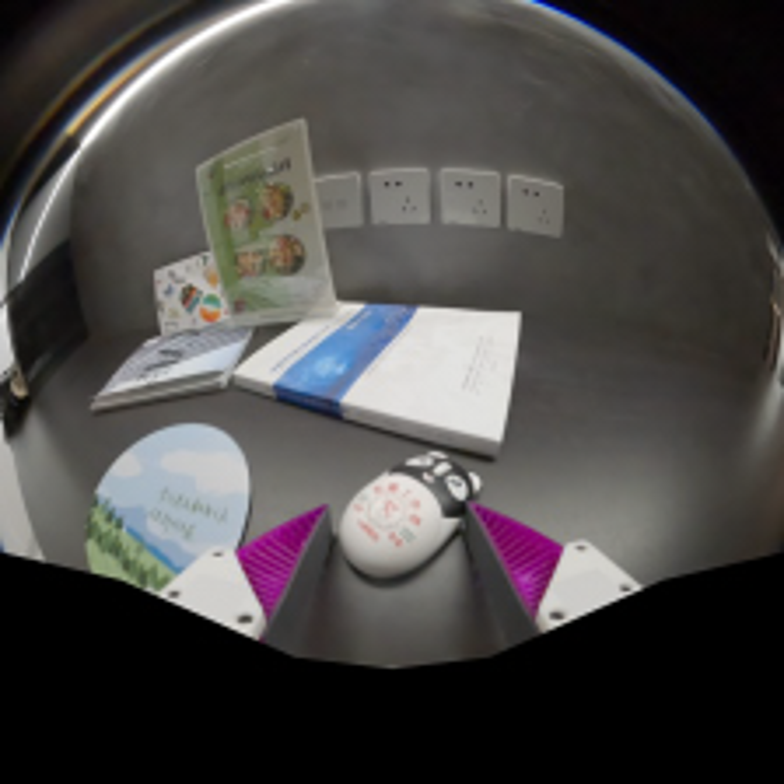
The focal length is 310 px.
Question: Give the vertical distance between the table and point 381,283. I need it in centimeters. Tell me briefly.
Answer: It's 5.2 centimeters up.

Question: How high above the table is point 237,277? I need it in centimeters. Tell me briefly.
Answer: It's 10.2 centimeters up.

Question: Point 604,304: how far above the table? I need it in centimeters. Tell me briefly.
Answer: Its height is 4.5 centimeters.

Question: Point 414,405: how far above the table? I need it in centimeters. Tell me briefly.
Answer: Its height is 2.3 centimeters.

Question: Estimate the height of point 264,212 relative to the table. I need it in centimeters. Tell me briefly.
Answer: It's 19.7 centimeters up.

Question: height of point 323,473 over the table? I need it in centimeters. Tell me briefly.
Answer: It's 0.0 centimeters up.

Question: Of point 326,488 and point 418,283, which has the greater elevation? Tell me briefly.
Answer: Point 418,283 is higher.

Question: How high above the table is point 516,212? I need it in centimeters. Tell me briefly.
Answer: It's 17.5 centimeters up.

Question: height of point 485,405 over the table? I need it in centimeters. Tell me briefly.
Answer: It's 2.3 centimeters up.

